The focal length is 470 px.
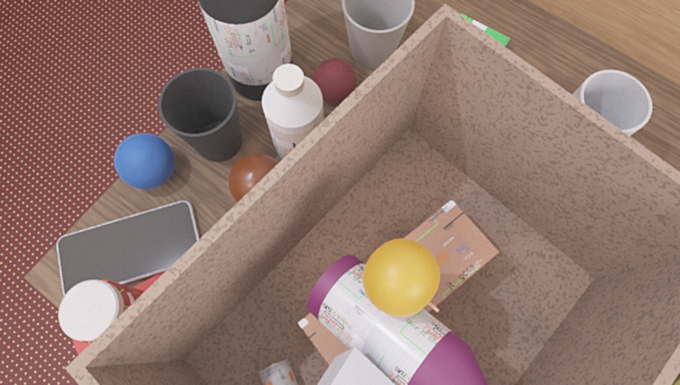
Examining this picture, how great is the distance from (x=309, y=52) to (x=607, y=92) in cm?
37.4

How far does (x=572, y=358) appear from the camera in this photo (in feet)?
1.429

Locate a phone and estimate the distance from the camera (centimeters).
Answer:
[127, 246], 54.8 centimeters

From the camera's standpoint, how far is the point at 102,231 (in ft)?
1.816

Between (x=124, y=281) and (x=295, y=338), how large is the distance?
20.6 centimetres

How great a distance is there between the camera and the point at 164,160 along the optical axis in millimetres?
542

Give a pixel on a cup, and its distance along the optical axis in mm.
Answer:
[375,18], 635 mm

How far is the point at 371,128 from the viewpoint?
1.507ft

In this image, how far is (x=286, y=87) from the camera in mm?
458

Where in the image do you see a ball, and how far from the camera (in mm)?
(335,79), 572 mm

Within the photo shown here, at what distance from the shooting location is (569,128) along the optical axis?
392 mm

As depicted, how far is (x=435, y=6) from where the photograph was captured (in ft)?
2.204

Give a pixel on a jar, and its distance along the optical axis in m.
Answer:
(94, 307), 0.437 m

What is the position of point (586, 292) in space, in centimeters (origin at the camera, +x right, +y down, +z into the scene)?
(28.1, 11.4, 53.3)

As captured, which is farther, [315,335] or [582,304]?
[582,304]

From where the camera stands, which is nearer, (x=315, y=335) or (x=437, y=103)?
(x=315, y=335)

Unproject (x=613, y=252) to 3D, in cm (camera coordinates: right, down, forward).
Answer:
(28.0, 6.1, 47.9)

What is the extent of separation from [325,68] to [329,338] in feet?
1.040

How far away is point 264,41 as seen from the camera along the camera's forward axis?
1.674 feet

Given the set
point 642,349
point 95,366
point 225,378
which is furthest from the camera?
point 225,378

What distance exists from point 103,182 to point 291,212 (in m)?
1.310
